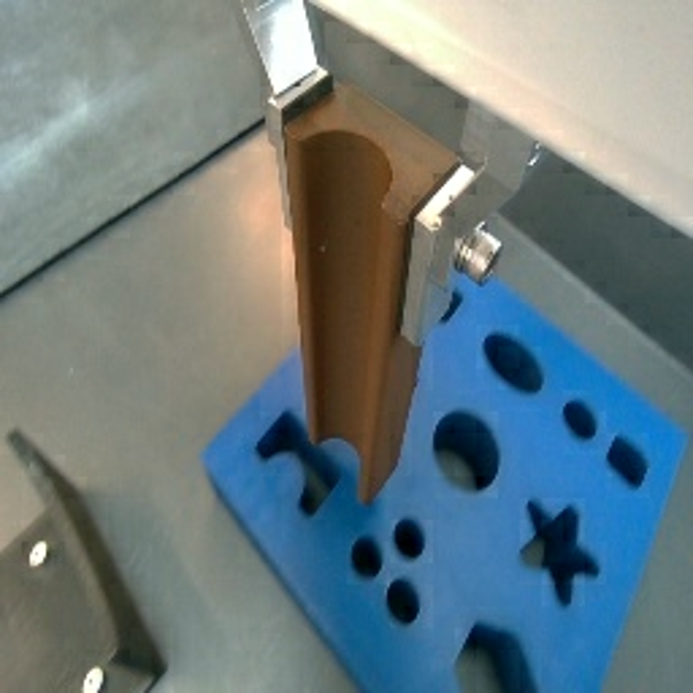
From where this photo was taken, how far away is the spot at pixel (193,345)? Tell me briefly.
Estimated at 35.9cm.
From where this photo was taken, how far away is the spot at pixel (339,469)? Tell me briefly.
Estimated at 26.7cm.
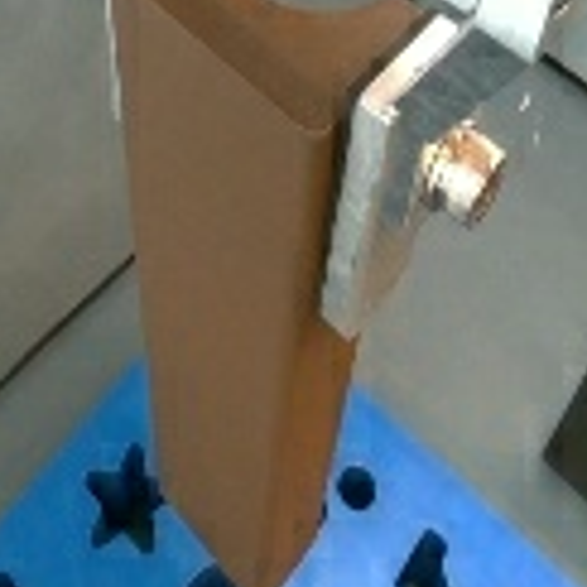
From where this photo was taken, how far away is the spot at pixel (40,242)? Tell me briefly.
Estimated at 45.0cm.
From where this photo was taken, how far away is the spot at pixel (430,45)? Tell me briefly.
Estimated at 11.9cm.
